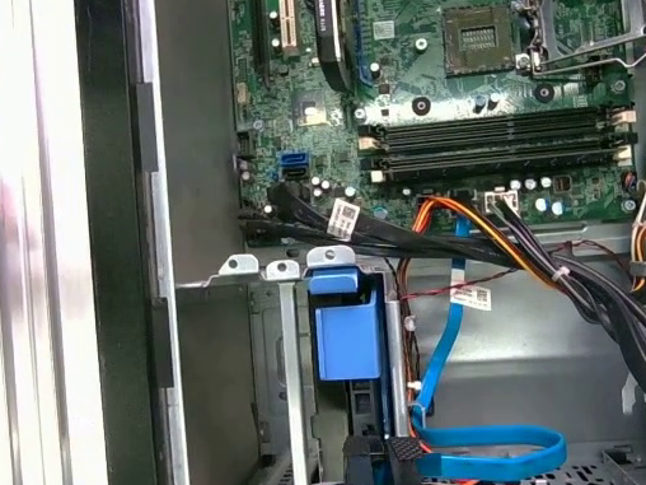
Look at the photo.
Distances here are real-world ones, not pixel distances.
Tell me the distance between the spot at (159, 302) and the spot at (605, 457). ~28.2 cm
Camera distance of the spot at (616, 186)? ~29.9 cm
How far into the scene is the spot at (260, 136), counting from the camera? ~33.7 cm
